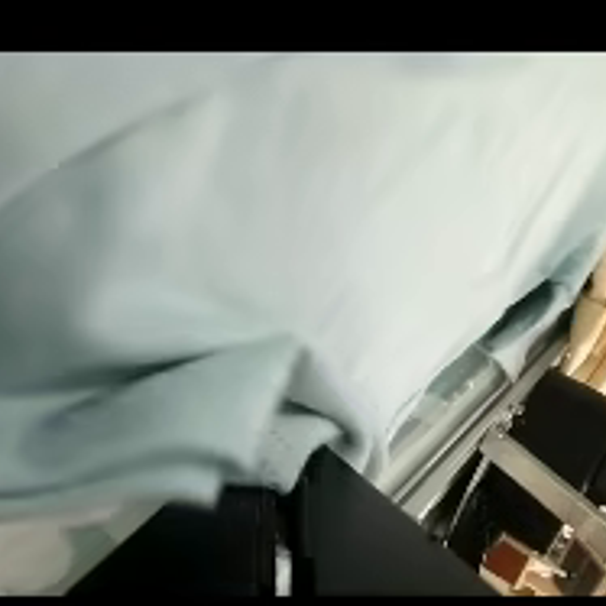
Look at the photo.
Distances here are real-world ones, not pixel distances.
How far is the spot at pixel (x=571, y=429) located from the spot at pixel (x=549, y=435)? Reply in plain English. -> Around 0.018 metres, point to point.
Checking: how far is the spot at pixel (x=559, y=367) from my camera right now? Reply in plain English. -> About 0.716 metres from the camera.
If I'm looking through this camera, how far away is the spot at pixel (x=422, y=442)? Reply in plain English. -> I'd say 0.468 metres.
